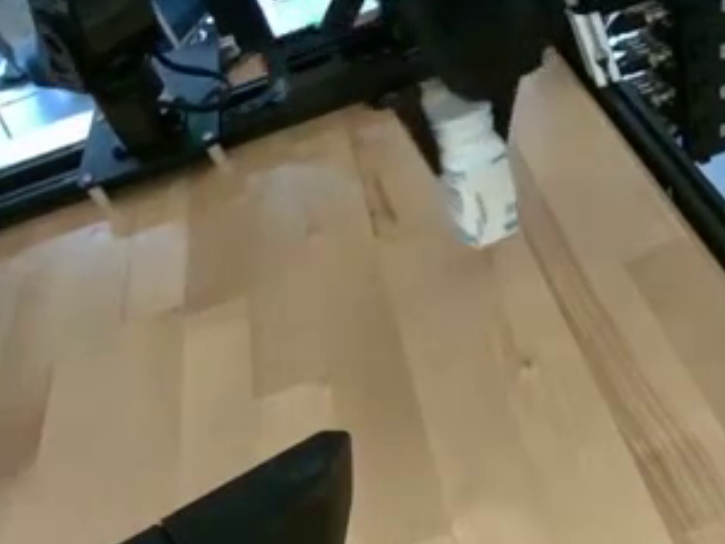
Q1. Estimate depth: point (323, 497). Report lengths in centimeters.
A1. around 9.1 centimeters

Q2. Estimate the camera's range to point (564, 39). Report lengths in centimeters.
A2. around 65.0 centimeters

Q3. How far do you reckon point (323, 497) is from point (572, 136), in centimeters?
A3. around 52.3 centimeters

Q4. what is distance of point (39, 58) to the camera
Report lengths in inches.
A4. around 25.5 inches

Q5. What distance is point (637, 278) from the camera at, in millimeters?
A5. around 445 millimeters

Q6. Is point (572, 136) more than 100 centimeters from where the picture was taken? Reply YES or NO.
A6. NO

